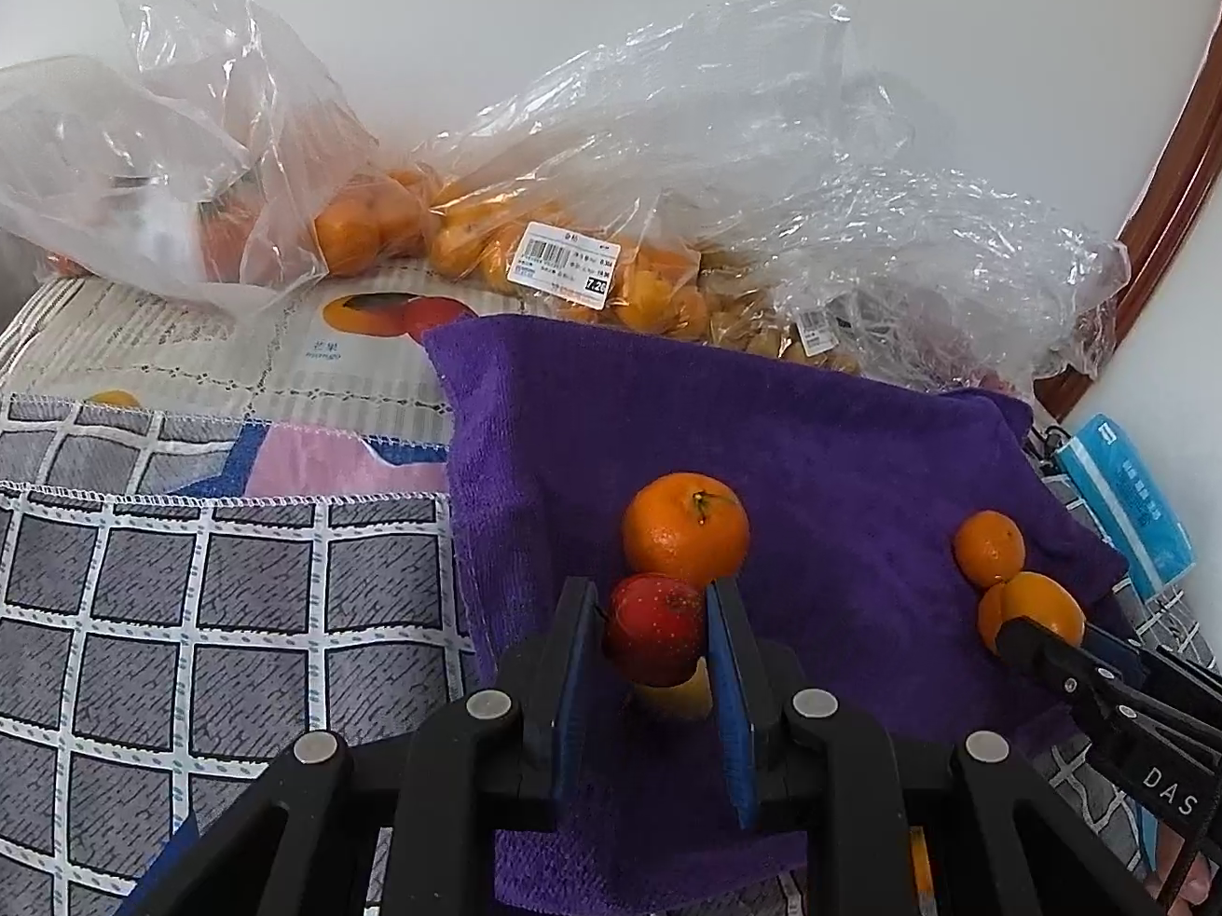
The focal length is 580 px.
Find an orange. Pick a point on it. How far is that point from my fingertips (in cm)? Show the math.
Where the fingertips would meet: pixel (647, 600), depth ≈ 13.1 cm
Orange: pixel (686, 527), depth ≈ 17.3 cm
Forward = object depth - fingertip depth = 17.3 - 13.1 = 4.2 cm
Right of the fingertips ≈ 1.2 cm
Down from the fingertips ≈ -1.1 cm
Straight-line distance = √(forward² + right² + down²) = √(4.2² + 1.2² + (-1.1)²) = 4.5 cm
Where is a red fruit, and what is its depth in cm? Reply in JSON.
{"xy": [655, 620], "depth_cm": 10.9}
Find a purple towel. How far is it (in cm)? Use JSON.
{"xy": [857, 481], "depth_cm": 28.3}
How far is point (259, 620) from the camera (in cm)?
13.3
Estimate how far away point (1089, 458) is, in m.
0.373
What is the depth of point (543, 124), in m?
0.270
